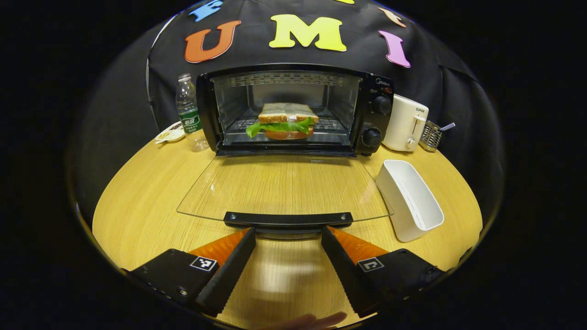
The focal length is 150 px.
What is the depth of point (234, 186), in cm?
21.9
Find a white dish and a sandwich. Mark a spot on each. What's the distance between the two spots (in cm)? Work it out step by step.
White dish: at (400, 200), depth ≈ 13.9 cm
Sandwich: at (288, 119), depth ≈ 21.8 cm
Difference in the image plane ≈ 19.2 cm
Depth difference = 21.8 − 13.9 = 7.9 cm
Straight-line distance = √(difference in the image plane² + depth difference²) = √(19.2² + 7.9²) = 20.8 cm
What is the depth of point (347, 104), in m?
0.233
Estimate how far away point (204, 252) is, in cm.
7.8
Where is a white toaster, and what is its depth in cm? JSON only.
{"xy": [408, 111], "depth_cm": 21.6}
